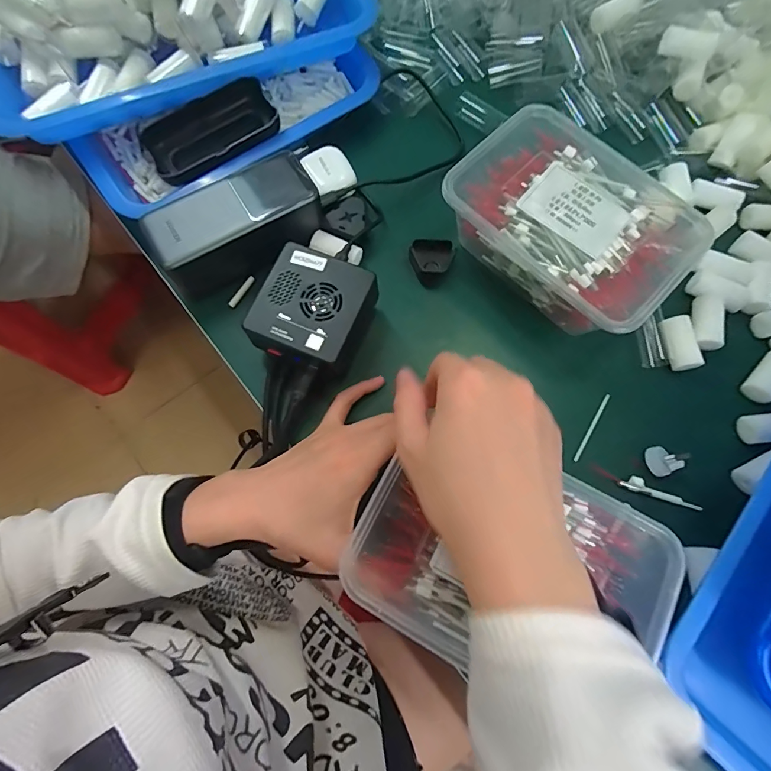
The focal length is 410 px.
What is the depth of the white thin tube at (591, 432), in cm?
31.2
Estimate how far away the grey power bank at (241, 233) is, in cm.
32.5
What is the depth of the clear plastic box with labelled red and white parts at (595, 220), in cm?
31.8
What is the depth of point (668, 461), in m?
0.28
